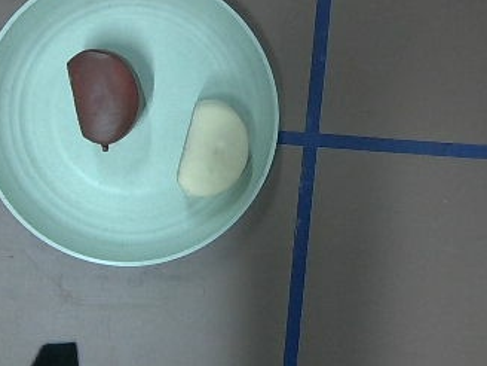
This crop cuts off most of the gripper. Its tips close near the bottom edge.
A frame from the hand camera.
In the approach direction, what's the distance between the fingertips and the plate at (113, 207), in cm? 32.2 cm.
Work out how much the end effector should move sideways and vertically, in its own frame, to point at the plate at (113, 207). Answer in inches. 3.8 in to the left and 1.8 in down.
